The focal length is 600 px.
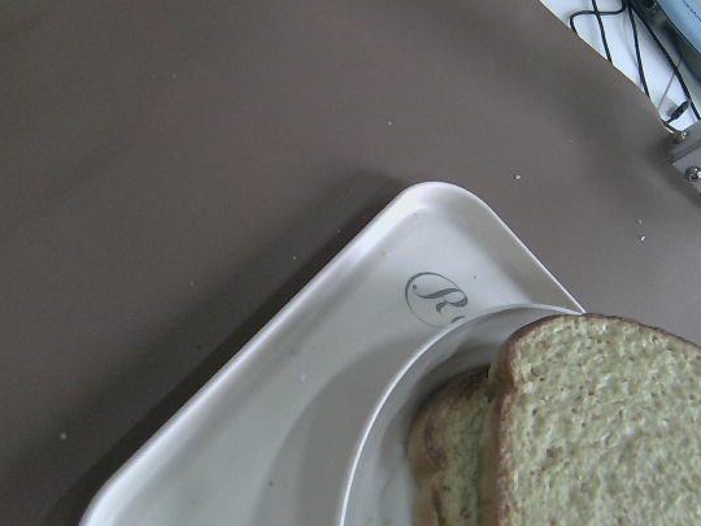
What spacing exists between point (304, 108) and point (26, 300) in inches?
5.42

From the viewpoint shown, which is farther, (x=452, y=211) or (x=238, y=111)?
(x=452, y=211)

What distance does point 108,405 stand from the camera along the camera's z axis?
19.0cm

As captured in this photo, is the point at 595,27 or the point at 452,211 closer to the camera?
the point at 452,211

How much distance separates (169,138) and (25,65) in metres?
0.06

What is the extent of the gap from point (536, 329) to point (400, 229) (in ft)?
0.24

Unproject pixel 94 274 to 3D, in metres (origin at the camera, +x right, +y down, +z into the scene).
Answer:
(-0.086, 0.004, 0.202)

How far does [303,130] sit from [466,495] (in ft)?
0.53

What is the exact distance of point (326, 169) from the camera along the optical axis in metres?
0.26

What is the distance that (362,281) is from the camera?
246mm

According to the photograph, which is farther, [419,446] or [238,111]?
[238,111]

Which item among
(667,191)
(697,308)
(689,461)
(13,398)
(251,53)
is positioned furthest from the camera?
(667,191)

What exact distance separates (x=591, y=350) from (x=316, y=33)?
187 millimetres

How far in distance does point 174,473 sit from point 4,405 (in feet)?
0.18

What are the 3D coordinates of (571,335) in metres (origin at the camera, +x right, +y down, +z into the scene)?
(0.082, 0.027, 0.222)

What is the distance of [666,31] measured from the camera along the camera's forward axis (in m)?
0.65

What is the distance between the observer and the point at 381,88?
0.29 m

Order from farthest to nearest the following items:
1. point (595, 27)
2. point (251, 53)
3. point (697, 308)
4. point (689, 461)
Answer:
point (595, 27) > point (697, 308) > point (251, 53) > point (689, 461)

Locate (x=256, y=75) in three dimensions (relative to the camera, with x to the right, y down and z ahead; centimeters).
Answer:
(-4.0, -8.0, 26.2)

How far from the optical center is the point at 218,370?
0.685 feet

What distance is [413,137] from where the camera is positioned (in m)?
0.29

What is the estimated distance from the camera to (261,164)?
9.73 inches

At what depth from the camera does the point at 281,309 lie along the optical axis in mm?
227
